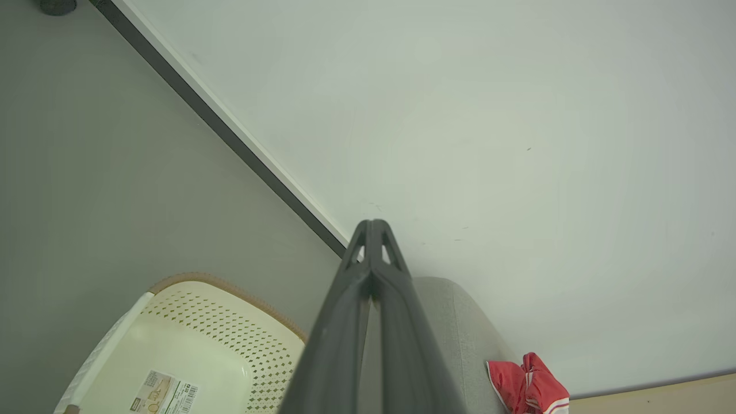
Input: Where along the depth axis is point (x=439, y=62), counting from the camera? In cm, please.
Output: Somewhere near 52 centimetres.
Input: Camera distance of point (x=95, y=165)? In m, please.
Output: Roughly 0.43 metres from the viewpoint.
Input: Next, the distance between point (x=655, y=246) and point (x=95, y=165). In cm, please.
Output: About 127 centimetres apart.
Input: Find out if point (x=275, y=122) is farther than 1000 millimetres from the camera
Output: no
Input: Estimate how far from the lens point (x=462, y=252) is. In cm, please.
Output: Around 81 centimetres.
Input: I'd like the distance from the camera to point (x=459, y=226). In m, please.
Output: Roughly 0.75 metres from the viewpoint.
